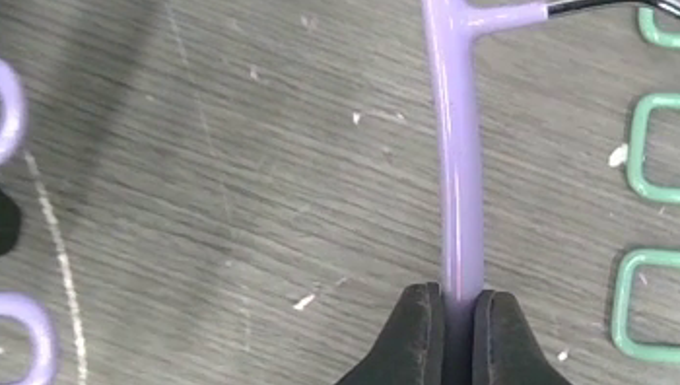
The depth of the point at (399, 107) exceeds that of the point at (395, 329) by 140mm.
